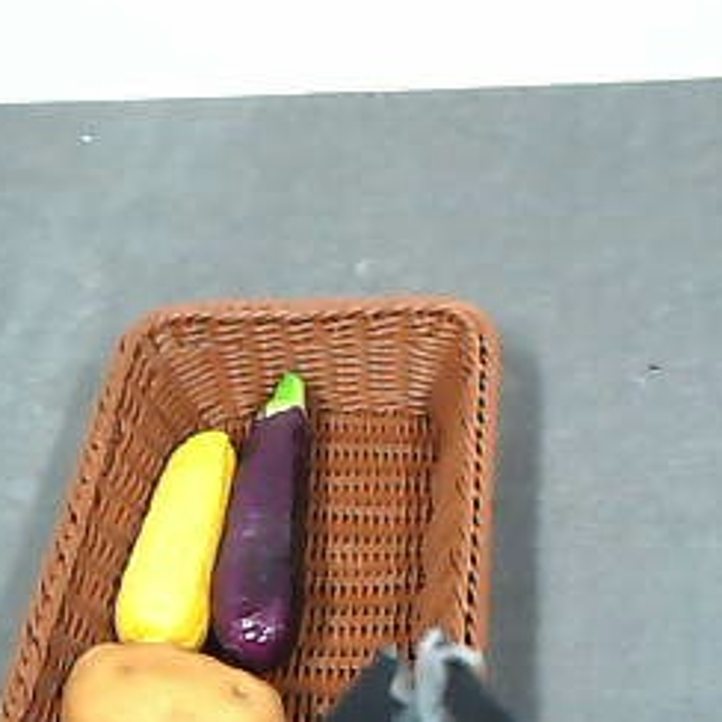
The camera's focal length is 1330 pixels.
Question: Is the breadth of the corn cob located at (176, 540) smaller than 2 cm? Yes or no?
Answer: no

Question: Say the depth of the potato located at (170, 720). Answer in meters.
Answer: about 0.513 m

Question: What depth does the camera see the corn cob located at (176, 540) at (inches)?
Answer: about 23.1 in

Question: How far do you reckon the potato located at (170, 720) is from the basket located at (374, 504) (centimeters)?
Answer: about 17.6 cm

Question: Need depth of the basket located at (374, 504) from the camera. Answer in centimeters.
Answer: about 65.5 cm

